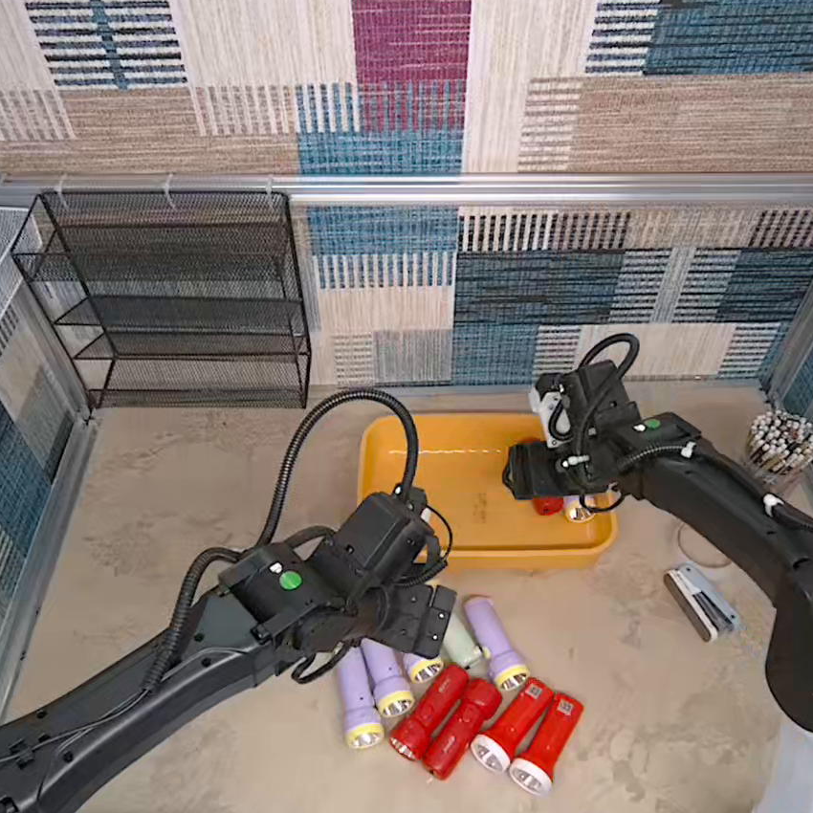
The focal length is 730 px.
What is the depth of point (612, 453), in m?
0.679
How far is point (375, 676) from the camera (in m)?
0.889
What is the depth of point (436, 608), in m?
0.685
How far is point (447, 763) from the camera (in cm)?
82.1
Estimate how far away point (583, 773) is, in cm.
84.0
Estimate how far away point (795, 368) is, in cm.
120.7
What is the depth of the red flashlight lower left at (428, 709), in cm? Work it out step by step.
Edges: (401, 753), (456, 665)
Physical span ≈ 11.9 cm
Apparent span = √((456 - 401)² + (753 - 665)²) = 104 px
Depth = focal length · physical span / apparent span = 730 · 11.9 / 104 = 83.5 cm
